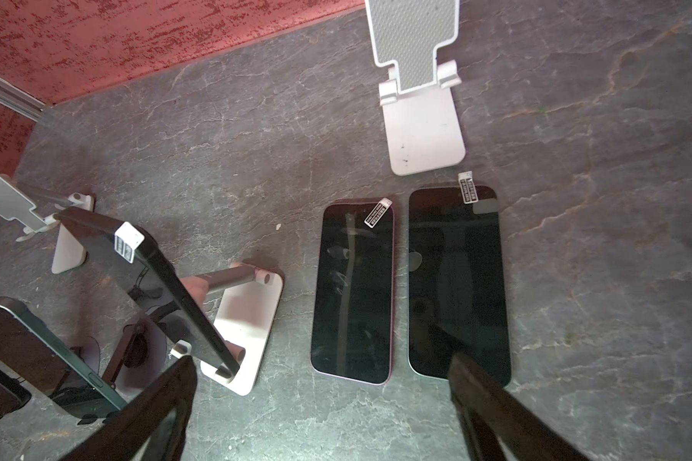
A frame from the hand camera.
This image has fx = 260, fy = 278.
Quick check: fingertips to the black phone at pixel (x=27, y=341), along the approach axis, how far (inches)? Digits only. 3.2
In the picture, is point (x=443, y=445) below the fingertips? yes
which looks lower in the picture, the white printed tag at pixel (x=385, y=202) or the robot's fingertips the robot's fingertips
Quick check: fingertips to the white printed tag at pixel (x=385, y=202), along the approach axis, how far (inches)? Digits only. 6.6
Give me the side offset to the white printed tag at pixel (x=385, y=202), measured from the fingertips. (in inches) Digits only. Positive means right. +2.4
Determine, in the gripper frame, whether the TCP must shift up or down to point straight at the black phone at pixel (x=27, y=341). down
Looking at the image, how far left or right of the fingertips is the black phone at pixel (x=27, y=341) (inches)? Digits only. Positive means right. -9.2
